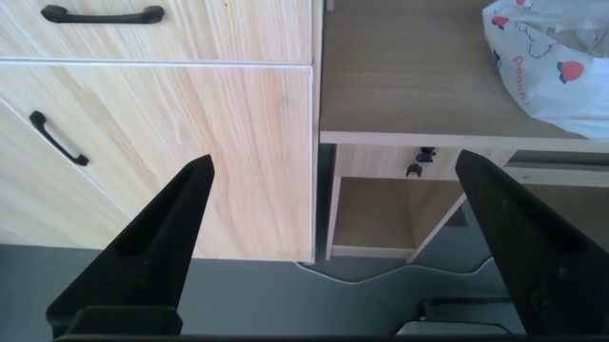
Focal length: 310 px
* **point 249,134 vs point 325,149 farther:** point 325,149
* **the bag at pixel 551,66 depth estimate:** 42.5 cm
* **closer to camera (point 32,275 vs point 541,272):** point 541,272
